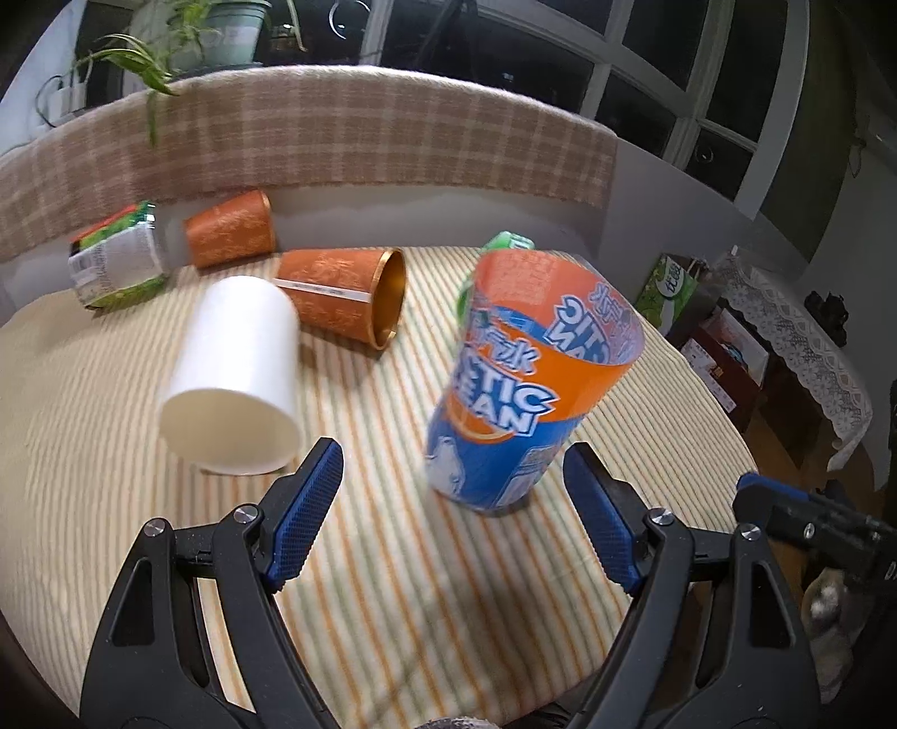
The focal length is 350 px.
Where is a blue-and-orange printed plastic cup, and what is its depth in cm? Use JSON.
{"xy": [508, 381], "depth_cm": 11.6}
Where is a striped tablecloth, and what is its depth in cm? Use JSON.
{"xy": [392, 561], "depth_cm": 14.7}
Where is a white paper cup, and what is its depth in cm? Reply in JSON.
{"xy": [236, 375], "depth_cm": 12.3}
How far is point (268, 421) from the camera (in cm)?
13.4
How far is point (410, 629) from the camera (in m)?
0.123
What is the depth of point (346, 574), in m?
0.137
